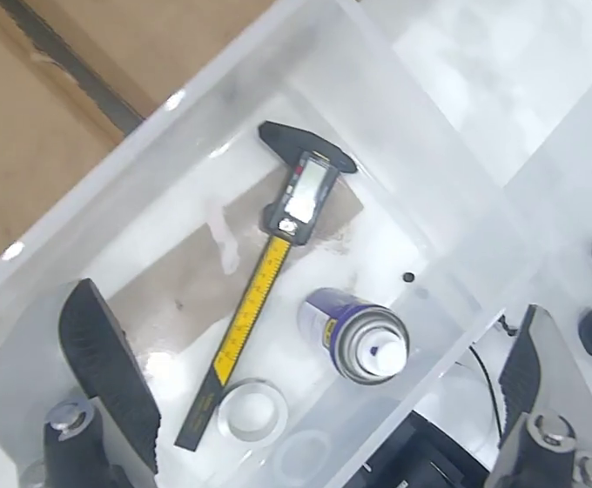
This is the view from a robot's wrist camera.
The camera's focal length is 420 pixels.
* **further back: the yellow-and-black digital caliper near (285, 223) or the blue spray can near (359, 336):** the yellow-and-black digital caliper
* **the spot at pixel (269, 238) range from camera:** 29.2 centimetres
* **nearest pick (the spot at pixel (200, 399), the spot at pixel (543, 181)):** the spot at pixel (200, 399)
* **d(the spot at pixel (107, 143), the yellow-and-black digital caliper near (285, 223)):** 12.7 centimetres
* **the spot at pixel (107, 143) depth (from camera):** 27.9 centimetres
